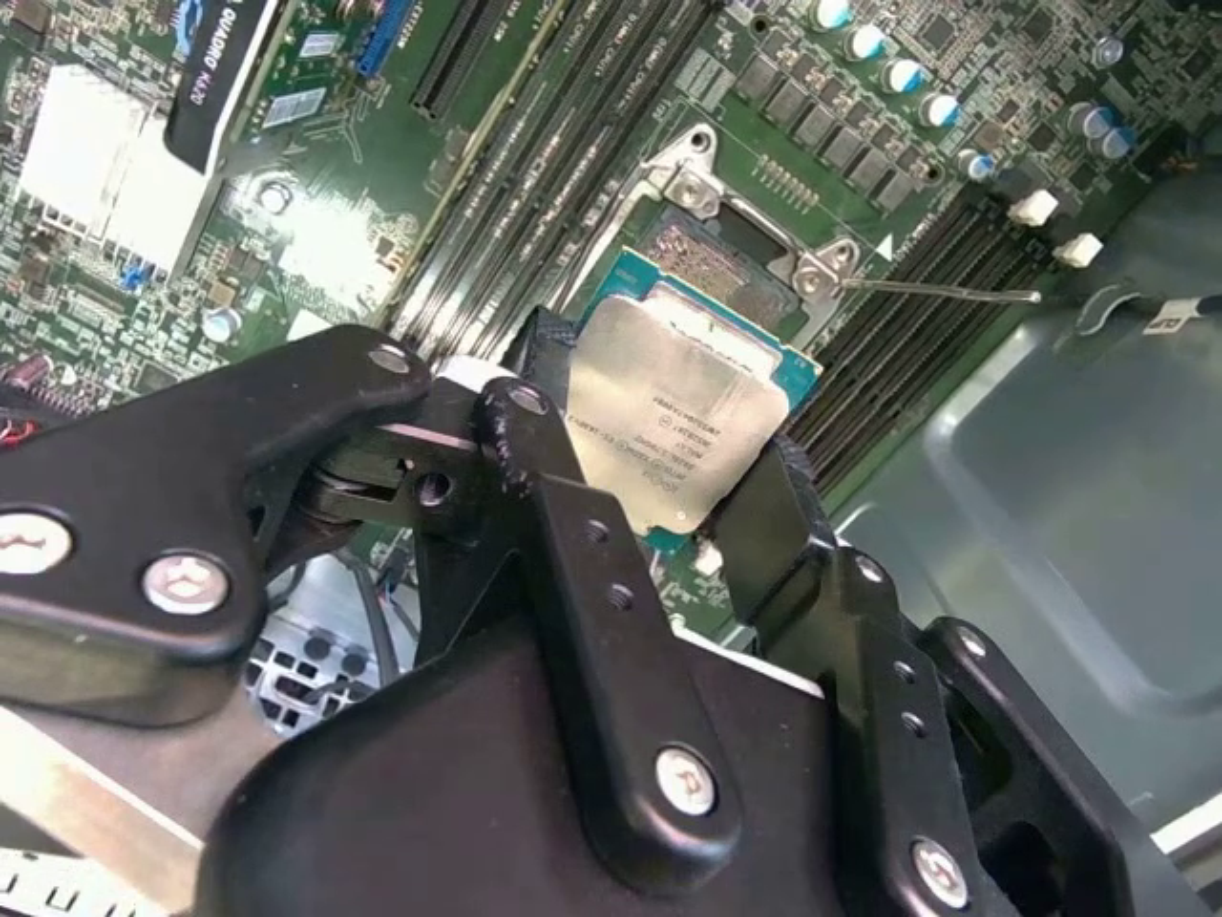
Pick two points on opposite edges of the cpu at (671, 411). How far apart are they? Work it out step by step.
Real size ≈ 4.2 cm
Opposite edges: (572, 348), (751, 462)
Size in pixels = √((751 - 572)² + (462 - 348)²) = 212 px
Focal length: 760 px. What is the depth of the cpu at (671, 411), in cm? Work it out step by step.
Distance = focal length · real size / size in pixels = 760 · 4.2 / 212 = 15.1 cm
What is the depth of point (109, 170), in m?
0.209
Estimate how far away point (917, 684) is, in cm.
9.4
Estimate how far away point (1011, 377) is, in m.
0.244
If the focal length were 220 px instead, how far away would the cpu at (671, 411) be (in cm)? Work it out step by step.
Distance = focal length · real size / size in pixels = 220 · 4.2 / 212 = 4.4 cm
